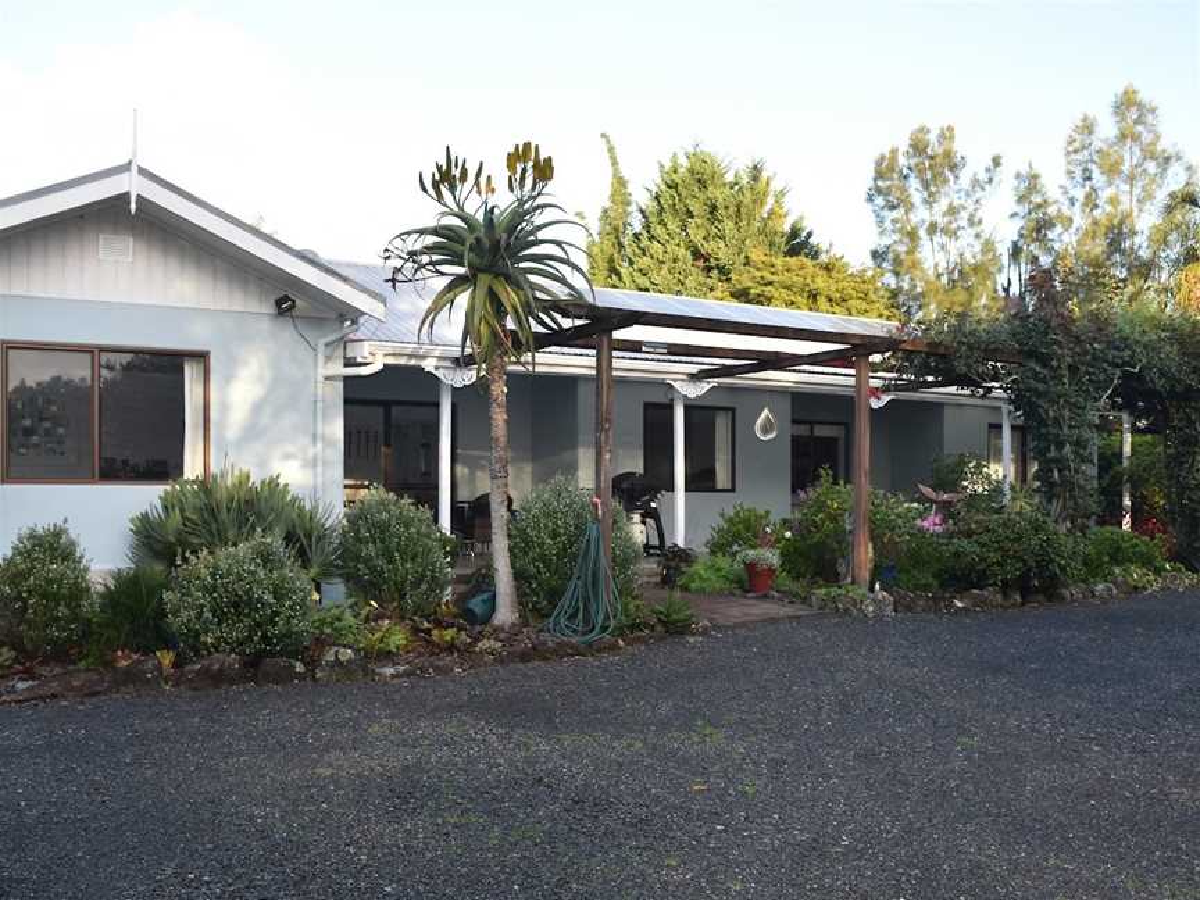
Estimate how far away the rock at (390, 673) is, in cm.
845.3
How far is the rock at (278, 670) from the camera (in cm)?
814.8
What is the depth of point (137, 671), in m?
7.891
